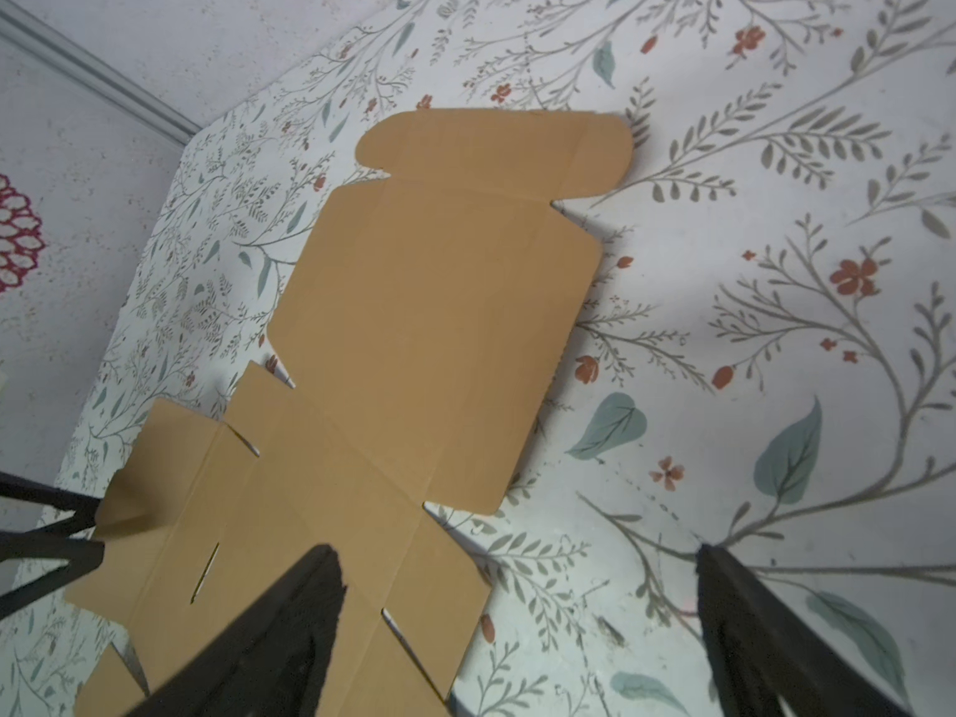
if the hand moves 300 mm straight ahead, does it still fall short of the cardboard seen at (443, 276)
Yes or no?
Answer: No.
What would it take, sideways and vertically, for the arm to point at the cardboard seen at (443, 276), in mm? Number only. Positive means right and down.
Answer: (-47, -7)
